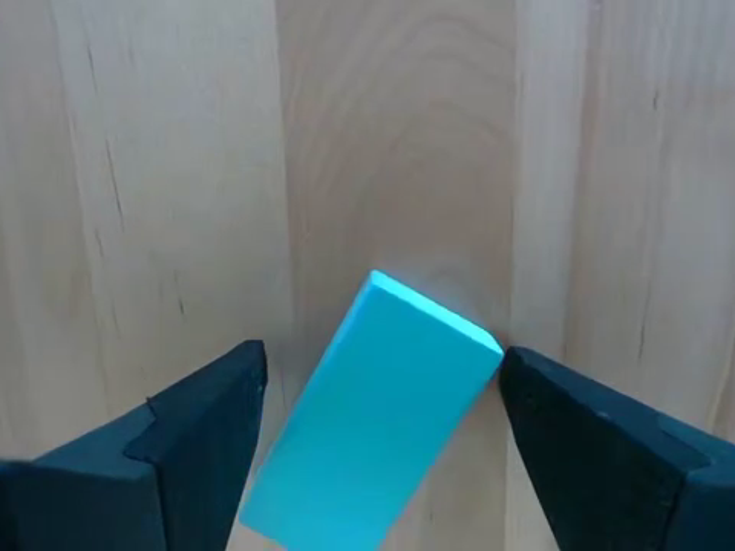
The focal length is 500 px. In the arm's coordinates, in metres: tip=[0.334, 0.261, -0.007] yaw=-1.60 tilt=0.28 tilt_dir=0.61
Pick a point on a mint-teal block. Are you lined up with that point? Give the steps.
Mint-teal block: at (374, 414)
Going straight down, the gripper lands at: (387, 367)
Offset right in the image ≈ -0.002 m
Offset up in the image ≈ -0.006 m
Image right, in the arm's axes = (cos(yaw), sin(yaw)) = (cos(-1.60), sin(-1.60)) = (-0.029, -1.000)
Image up, in the arm's axes = (-sin(yaw), cos(yaw)) = (1.000, -0.029)
Move = offset right · image right + offset up · image up = -0.002 · (-0.029, -1.000) + (-0.006) · (1.000, -0.029) = (-0.006, 0.002) m
New position = tip + move = (0.334, 0.261) + (-0.006, 0.002) = (0.328, 0.263) m
Distance to move = √((-0.006)² + 0.002²) = 0.006 m
Lined up (within 0.02 m)? 0.006 < 0.02, so yes
